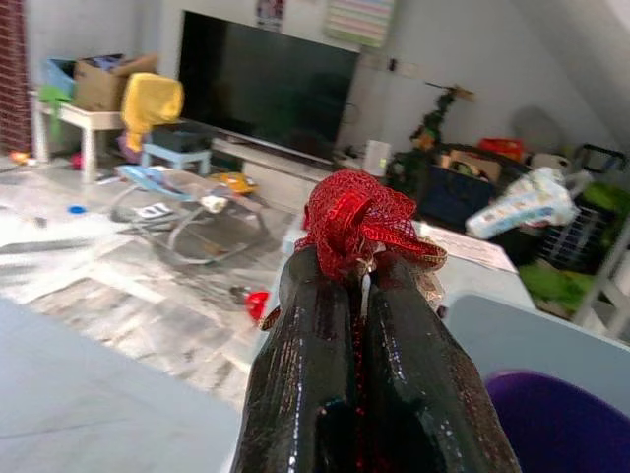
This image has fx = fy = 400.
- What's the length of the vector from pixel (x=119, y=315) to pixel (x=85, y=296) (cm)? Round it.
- 16 centimetres.
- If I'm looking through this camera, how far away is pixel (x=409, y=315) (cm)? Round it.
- 7 centimetres.
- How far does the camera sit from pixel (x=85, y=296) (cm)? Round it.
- 134 centimetres.
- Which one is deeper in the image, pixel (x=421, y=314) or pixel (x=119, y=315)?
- Pixel (x=119, y=315).
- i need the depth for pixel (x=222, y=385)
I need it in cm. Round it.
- 115 centimetres.
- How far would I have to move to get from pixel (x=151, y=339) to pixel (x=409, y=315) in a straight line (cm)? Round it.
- 132 centimetres.
